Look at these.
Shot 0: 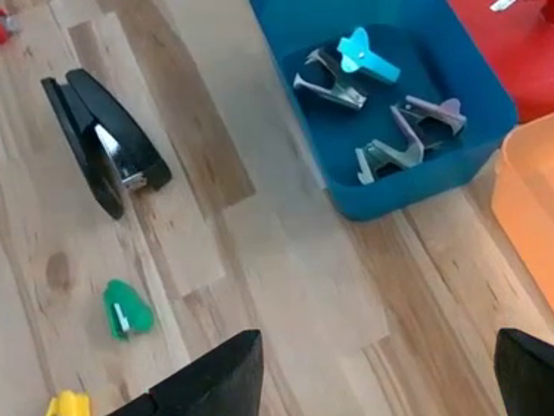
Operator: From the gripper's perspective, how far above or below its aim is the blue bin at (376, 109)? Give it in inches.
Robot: up: 1.5
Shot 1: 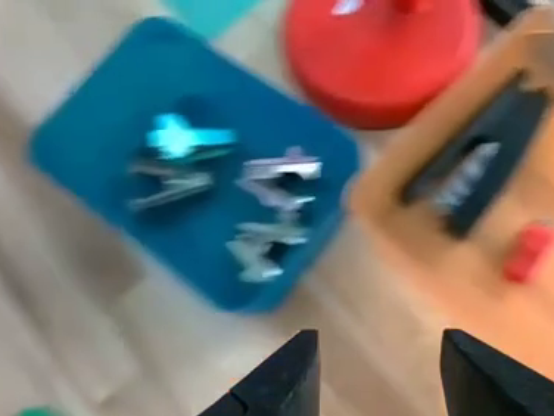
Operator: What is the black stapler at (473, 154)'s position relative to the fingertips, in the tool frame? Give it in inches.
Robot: right: 2.9, up: 0.6, forward: 8.6
